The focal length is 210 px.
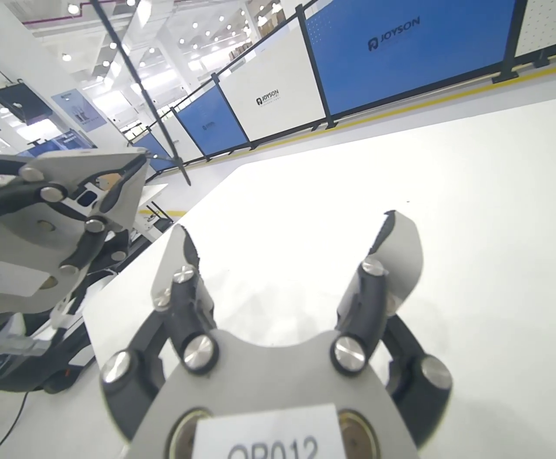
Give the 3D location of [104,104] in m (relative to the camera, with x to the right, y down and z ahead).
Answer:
(-4.324, -2.839, 4.731)

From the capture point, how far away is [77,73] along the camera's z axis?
4444 millimetres

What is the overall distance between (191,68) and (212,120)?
3.500 meters

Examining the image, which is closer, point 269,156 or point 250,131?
point 269,156

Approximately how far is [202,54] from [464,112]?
241.29 inches

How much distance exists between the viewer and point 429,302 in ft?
0.553

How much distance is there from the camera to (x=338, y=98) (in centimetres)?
209.6

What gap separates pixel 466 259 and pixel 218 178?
2824mm

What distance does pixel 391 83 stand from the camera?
181.8 cm

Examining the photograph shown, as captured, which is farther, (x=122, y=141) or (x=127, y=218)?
(x=122, y=141)

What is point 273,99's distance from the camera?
2.400 metres

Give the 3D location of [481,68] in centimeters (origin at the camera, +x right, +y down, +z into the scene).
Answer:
(154.1, -115.9, 148.9)

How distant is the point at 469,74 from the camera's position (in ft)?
5.094

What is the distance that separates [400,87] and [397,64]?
18.5 centimetres

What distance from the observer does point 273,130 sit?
2.709 metres

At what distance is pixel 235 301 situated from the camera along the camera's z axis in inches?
10.25

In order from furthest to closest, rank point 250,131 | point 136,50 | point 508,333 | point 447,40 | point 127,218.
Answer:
point 136,50, point 250,131, point 447,40, point 508,333, point 127,218
